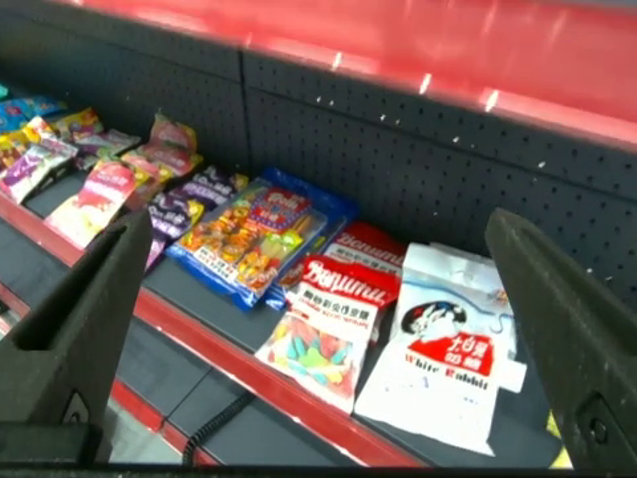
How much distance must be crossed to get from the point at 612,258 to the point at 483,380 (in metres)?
0.219

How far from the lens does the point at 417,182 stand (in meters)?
0.612

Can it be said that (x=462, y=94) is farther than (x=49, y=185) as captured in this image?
No

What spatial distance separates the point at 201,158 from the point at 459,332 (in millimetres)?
536

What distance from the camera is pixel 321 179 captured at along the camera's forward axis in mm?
702

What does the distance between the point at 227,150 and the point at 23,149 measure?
0.406 meters

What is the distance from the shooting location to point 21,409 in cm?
6.4

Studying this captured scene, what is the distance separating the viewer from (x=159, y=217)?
675mm

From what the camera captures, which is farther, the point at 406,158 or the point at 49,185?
the point at 49,185

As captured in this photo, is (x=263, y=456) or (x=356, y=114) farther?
(x=263, y=456)

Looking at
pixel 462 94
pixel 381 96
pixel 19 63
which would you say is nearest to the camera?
pixel 462 94

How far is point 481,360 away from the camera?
0.485 m

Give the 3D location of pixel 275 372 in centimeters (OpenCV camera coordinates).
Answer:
(-4.9, 15.4, 50.4)

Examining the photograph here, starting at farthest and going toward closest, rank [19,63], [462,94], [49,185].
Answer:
[19,63]
[49,185]
[462,94]

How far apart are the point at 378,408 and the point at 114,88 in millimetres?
762

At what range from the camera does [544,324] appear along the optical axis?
0.103m

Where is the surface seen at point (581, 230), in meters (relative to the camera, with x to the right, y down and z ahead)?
(0.306, -0.010, 0.536)

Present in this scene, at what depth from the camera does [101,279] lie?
9.3 cm

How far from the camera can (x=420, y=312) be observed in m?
0.514

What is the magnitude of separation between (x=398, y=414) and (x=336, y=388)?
6.9 centimetres

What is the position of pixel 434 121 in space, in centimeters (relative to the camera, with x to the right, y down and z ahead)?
(14.0, -14.1, 54.2)

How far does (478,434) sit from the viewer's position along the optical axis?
45.7 cm
